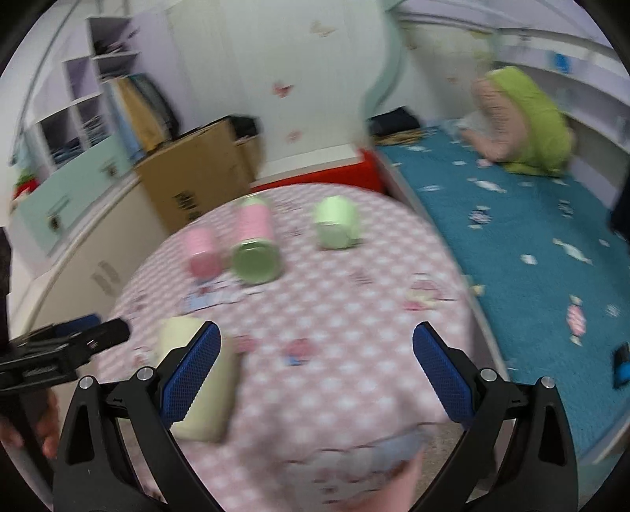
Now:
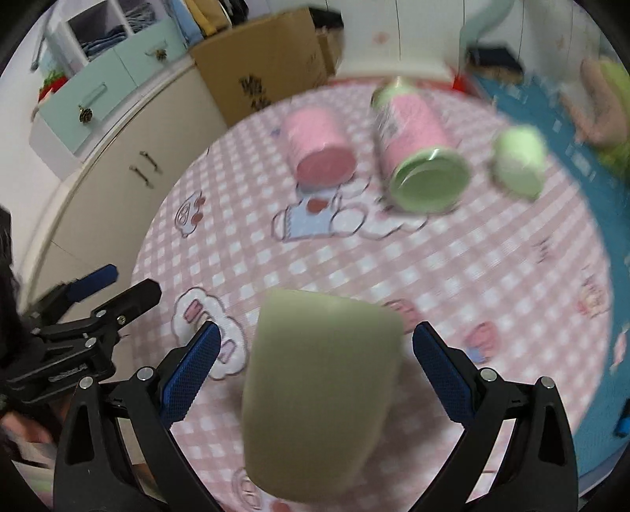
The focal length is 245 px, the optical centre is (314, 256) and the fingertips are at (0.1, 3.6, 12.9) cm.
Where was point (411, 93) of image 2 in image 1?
[252, 203]
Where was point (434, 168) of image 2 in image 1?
[252, 253]
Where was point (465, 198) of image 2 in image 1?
[295, 263]
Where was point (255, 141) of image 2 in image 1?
[175, 254]
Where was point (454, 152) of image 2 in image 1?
[260, 238]
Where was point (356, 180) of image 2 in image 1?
[228, 270]
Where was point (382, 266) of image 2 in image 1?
[235, 317]
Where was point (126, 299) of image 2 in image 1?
[98, 330]
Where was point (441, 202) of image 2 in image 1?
[271, 271]
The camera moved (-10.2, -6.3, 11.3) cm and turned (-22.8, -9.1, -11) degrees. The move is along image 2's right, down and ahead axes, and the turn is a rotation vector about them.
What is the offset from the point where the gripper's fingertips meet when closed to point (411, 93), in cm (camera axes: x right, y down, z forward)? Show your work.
Same point in image 1: (252, 203)
Lens distortion: too large to triangulate
Depth by eye: about 17.7 cm
Right of the camera: about 9.0 cm
Down from the camera: about -15.3 cm
Offset = (right, down, depth) - fingertips = (9.0, -15.3, 17.7) - (0.1, 3.6, 12.9) = (8.9, -18.9, 4.8) cm
Is that point where the fingertips would close? no
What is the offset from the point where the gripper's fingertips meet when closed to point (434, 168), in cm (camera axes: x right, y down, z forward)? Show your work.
Same point in image 1: (252, 253)
Lens distortion: too large to triangulate
Depth by eye: about 14.4 cm
Right of the camera: about 8.1 cm
Down from the camera: about -6.0 cm
Offset = (right, down, depth) - fingertips = (8.1, -6.0, 14.4) - (0.1, 3.6, 12.9) = (8.0, -9.6, 1.5) cm
Is that point where the fingertips would close? no
